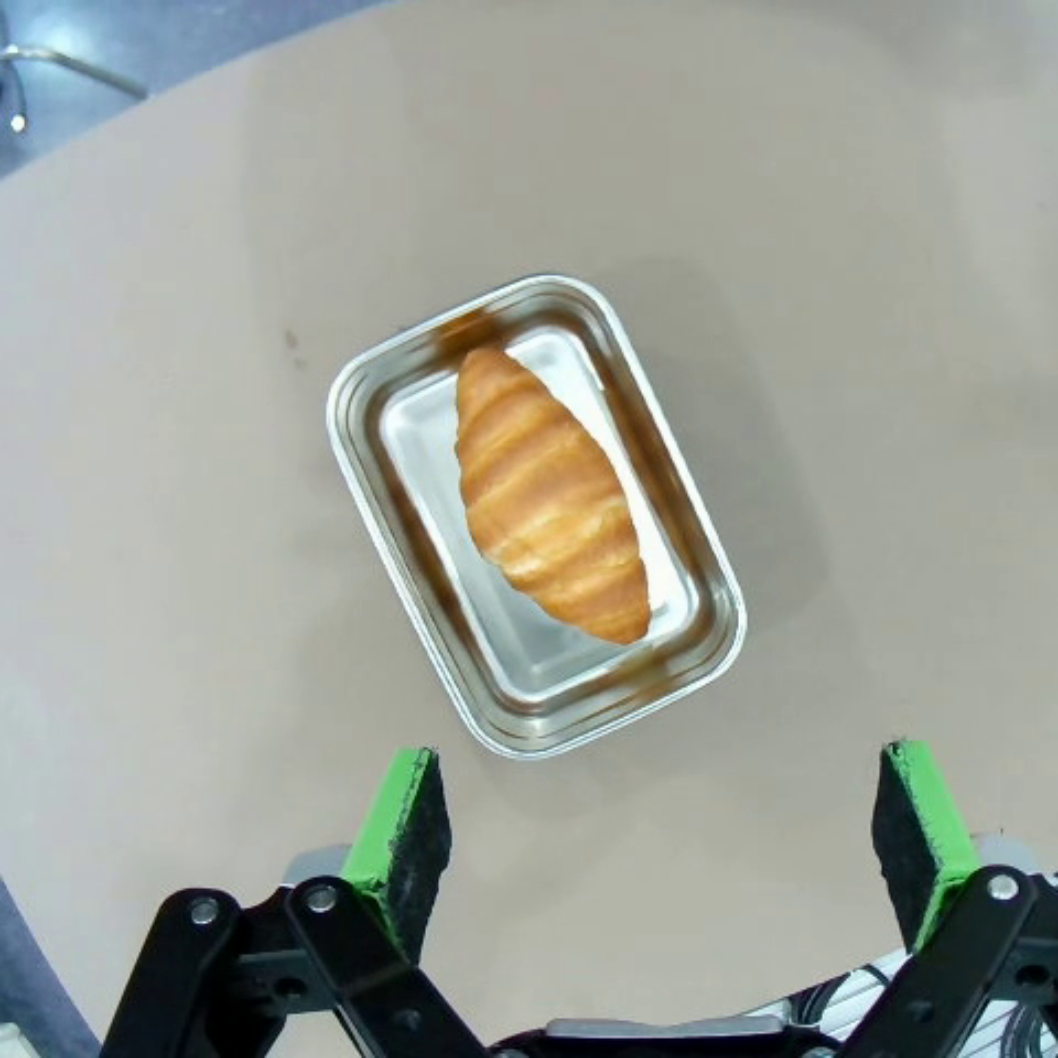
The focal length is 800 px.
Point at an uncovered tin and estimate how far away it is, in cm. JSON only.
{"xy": [671, 629], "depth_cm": 38.3}
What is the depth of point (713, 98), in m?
0.363
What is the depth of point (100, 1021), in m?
0.369
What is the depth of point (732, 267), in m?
0.371
